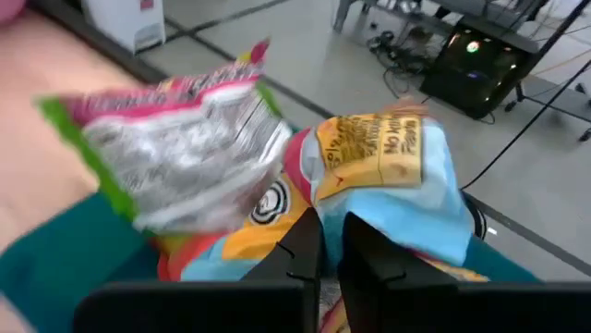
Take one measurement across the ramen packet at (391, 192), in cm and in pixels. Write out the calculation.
Physical span ≈ 4.4 cm
Edges: (319, 214), (453, 174)
Apparent span = √((453 - 319)² + (214 - 174)²) = 140 px
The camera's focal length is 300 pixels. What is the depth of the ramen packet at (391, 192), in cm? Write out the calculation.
Distance = focal length · physical span / apparent span = 300 · 4.4 / 140 = 9.4 cm
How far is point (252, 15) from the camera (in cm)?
234.7
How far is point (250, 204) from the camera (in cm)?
17.4
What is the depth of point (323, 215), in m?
0.096
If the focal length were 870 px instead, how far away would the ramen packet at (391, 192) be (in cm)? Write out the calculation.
Distance = focal length · physical span / apparent span = 870 · 4.4 / 140 = 27.3 cm
